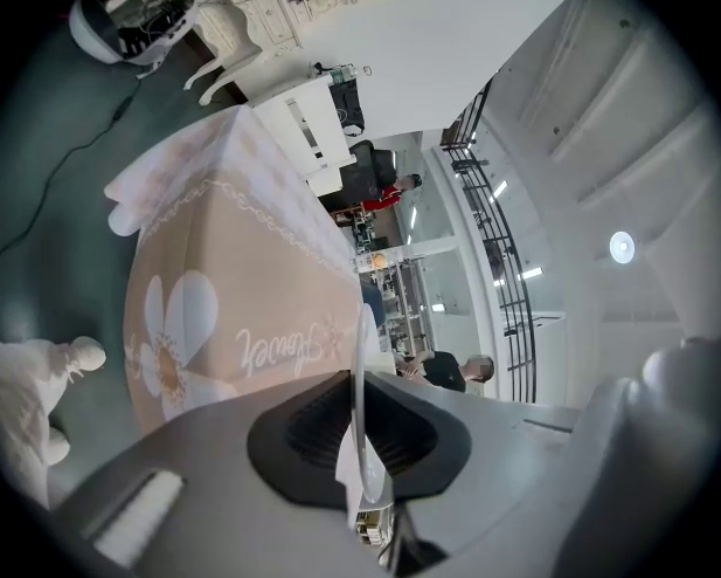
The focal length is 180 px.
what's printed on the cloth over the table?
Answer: It has a large white flower, script lettering and a checked border on a tan background.
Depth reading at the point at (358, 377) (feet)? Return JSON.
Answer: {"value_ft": 0.3}
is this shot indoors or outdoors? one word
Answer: Indoors
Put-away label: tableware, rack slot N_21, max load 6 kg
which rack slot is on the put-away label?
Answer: Slot N_21
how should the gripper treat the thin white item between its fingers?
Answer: Keep a steady, gentle grip and set it down slowly so it doesn't slip or crack.
